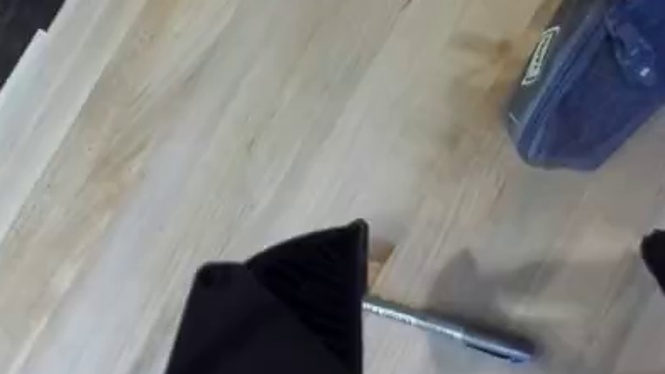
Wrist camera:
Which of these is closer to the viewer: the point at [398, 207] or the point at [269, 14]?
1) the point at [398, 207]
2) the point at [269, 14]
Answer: 1
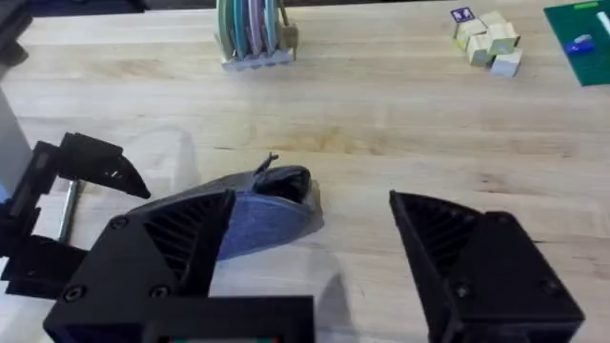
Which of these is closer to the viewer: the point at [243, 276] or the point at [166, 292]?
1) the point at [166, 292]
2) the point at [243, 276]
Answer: 1
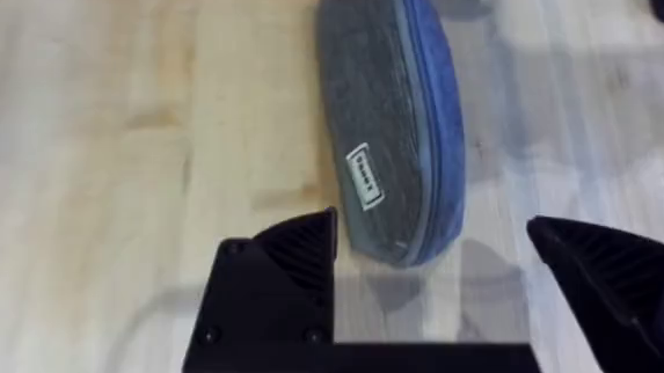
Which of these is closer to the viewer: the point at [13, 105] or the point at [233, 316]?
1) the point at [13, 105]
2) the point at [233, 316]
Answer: 2
